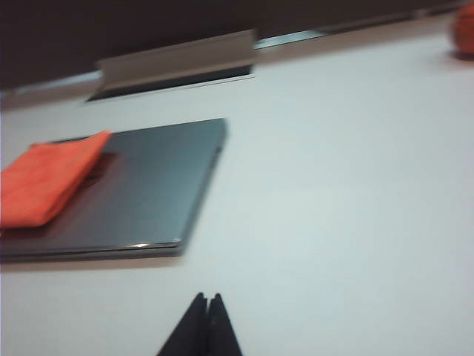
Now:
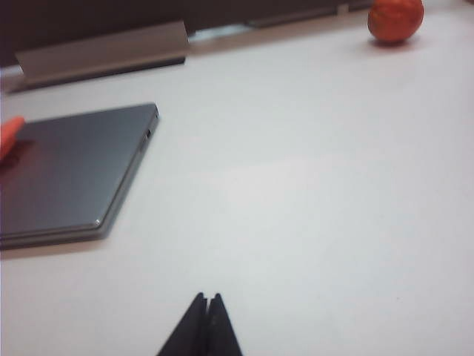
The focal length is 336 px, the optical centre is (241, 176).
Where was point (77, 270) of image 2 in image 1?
[159, 284]
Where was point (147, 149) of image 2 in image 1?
[218, 165]
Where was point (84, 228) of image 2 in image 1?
[165, 246]
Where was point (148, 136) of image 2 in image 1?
[219, 153]
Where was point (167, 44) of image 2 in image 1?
[235, 53]
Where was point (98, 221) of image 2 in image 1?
[177, 240]
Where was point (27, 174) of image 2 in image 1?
[113, 186]
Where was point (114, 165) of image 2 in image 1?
[189, 182]
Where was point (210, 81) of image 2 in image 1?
[278, 93]
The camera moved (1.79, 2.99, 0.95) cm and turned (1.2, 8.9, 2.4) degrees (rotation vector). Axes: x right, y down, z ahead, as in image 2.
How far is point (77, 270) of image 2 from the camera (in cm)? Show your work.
In image 1: (159, 284)
Lens distortion: small
Corrected for the turn = (159, 284) rotated by (-1.2, -8.9, -2.4) degrees = (105, 302)
Parallax in y = 302 - 270 = 32 px
Pixels from centre = 302 - 176 = 126 px
Depth = (focal length * move down - pixels from centre * move ahead) / parallax = (336 * 2.99 - 126 * 0.95) / 32 = (1004.64 - 119.7) / 32 = 884.94 / 32 = 27.7 cm
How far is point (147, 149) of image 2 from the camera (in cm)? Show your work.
In image 1: (218, 165)
Lens distortion: small
Corrected for the turn = (218, 165) rotated by (-1.2, -8.9, -2.4) degrees = (164, 174)
Parallax in y = 174 - 149 = 25 px
Pixels from centre = 174 - 176 = -2 px
Depth = (focal length * move down - pixels from centre * move ahead) / parallax = (336 * 2.99 - (-2) * 0.95) / 25 = (1004.64 - (-1.9)) / 25 = 1006.54 / 25 = 40.3 cm
